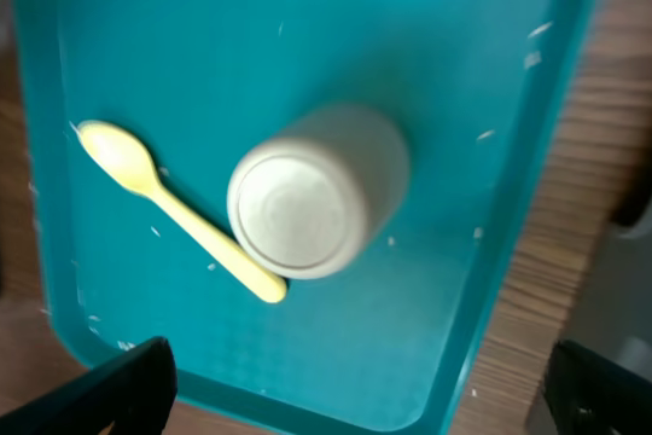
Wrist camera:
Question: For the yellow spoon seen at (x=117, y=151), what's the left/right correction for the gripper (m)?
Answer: Lining my fingers up with the yellow spoon seen at (x=117, y=151) takes a sideways move of 0.151 metres to the left.

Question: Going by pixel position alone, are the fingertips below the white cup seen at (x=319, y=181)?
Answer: Yes.

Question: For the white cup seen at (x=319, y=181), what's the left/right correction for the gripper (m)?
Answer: Lining my fingers up with the white cup seen at (x=319, y=181) takes a sideways move of 0.015 metres to the left.

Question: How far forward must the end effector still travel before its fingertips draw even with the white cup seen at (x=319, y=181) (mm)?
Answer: The approach-axis offset between the TCP and the white cup seen at (x=319, y=181) is 59 millimetres.

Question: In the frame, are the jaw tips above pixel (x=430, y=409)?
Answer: Yes.

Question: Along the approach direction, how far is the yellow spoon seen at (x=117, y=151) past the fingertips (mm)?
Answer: In the pointing direction, the distance still to close between the jaws and the yellow spoon seen at (x=117, y=151) is 163 millimetres.

